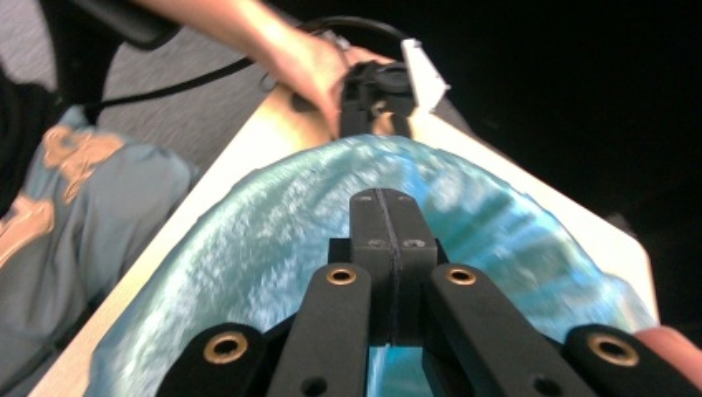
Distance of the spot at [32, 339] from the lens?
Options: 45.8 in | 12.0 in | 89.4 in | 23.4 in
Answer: 12.0 in
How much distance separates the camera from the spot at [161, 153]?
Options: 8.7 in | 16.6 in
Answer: 16.6 in
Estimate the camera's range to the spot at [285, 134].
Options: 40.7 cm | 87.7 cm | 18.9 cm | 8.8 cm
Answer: 40.7 cm
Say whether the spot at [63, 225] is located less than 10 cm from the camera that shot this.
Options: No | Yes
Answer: No
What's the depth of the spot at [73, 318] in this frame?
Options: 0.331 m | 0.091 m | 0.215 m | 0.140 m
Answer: 0.331 m
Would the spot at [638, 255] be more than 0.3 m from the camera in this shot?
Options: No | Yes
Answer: Yes
